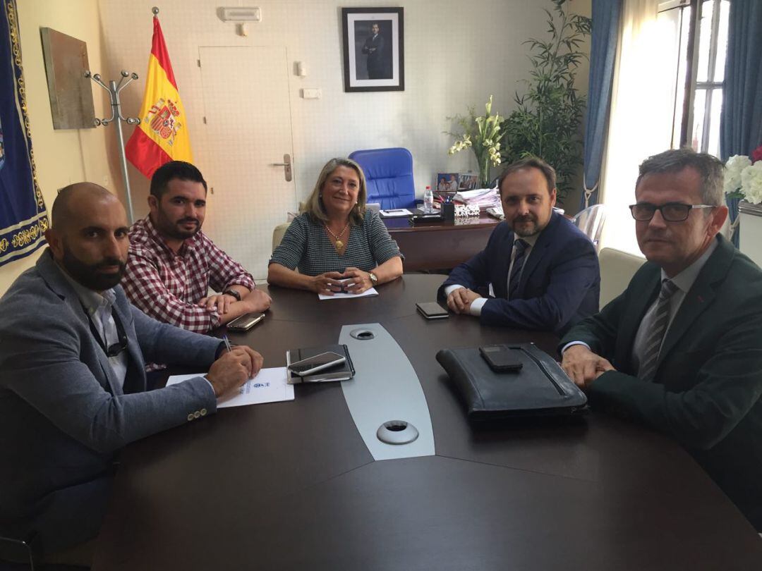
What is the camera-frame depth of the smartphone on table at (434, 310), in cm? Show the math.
Edges: (418, 312), (445, 309)
Real size across the view ~ 9.7 cm
Size in pixels = sqrt((445 - 418)**2 + (312 - 309)**2) = 27 px
Focal length ~ 560 px
Distance from the camera = focal length * real size / size in pixels = 560 * 9.7 / 27 = 201.2 cm
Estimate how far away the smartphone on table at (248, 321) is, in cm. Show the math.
Edges: (227, 330), (265, 315)
Real size across the view ~ 13.7 cm
Size in pixels = sqrt((265 - 227)**2 + (330 - 315)**2) = 41 px
Distance from the camera = focal length * real size / size in pixels = 560 * 13.7 / 41 = 187.1 cm
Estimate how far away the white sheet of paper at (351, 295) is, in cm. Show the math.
Edges: (318, 298), (377, 291)
Real size across the view ~ 23.5 cm
Size in pixels = sqrt((377 - 318)**2 + (298 - 291)**2) = 59 px
Distance from the camera = focal length * real size / size in pixels = 560 * 23.5 / 59 = 223.1 cm
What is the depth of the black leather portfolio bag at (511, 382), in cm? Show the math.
Edges: (436, 354), (587, 406)
Real size across the view ~ 34.9 cm
Size in pixels = sqrt((587 - 436)**2 + (406 - 354)**2) = 160 px
Distance from the camera = focal length * real size / size in pixels = 560 * 34.9 / 160 = 122.2 cm
